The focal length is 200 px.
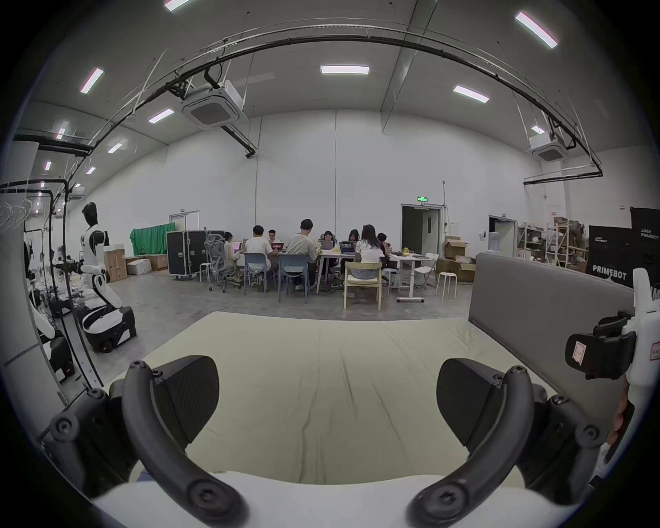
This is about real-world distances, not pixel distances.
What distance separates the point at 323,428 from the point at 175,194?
8.844m

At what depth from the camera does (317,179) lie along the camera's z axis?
18.784 feet

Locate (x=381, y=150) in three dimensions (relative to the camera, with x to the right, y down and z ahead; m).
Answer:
(1.669, -3.710, 5.507)

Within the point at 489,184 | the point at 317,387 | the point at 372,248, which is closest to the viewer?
the point at 317,387

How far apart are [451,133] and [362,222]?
502.4 cm

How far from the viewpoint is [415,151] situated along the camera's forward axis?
5.452m

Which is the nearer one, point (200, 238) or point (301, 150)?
point (200, 238)

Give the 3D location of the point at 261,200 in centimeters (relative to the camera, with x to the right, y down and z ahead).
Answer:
(-224.6, -209.4, 587.5)

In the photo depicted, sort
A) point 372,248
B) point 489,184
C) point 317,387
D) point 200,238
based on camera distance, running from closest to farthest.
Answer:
point 317,387 → point 372,248 → point 200,238 → point 489,184

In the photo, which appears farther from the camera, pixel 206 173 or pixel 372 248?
pixel 206 173

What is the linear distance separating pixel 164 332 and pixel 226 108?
3519mm

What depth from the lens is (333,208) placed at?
5.865m

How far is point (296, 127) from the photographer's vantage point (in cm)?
543.5

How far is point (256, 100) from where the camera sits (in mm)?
4400

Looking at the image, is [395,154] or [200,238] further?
[395,154]

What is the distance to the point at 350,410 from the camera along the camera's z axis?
564 millimetres

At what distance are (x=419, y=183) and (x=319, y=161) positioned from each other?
333.1cm

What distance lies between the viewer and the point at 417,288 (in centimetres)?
410.5

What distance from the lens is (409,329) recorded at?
1176mm

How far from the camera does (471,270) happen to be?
14.633ft

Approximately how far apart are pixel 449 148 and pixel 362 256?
6.056 metres

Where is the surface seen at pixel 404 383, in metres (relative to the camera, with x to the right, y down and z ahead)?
(0.313, 0.497, 0.687)

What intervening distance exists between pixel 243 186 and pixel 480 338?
6937mm
